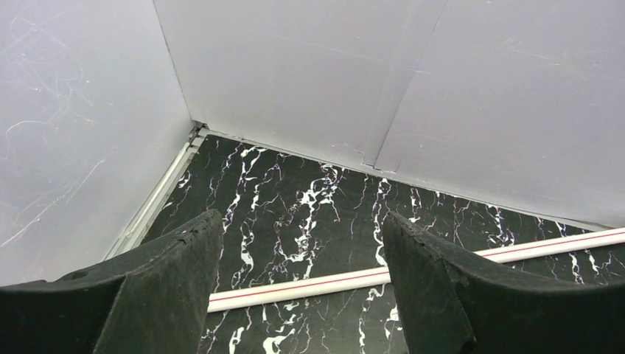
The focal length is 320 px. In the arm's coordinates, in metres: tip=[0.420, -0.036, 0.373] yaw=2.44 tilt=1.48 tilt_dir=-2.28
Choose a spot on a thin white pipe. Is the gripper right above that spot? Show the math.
Thin white pipe: at (283, 291)
Going straight down, the gripper lands at: (286, 338)
Offset right in the picture ≈ -0.006 m
Offset up in the picture ≈ 0.059 m
Picture right, in the arm's axes = (cos(yaw), sin(yaw)) = (cos(2.44), sin(2.44)) = (-0.764, 0.645)
Picture up, in the arm's axes = (-sin(yaw), cos(yaw)) = (-0.645, -0.764)
Move = offset right * picture right + offset up * picture up = -0.006 * (-0.764, 0.645) + 0.059 * (-0.645, -0.764) = (-0.033, -0.049) m
Target = tip + move = (0.420, -0.036) + (-0.033, -0.049) = (0.387, -0.085) m
Length of the move = sqrt((-0.033)^2 + (-0.049)^2) = 0.059 m
Lined up (within 0.02 m)? 0.059 >= 0.02, so no
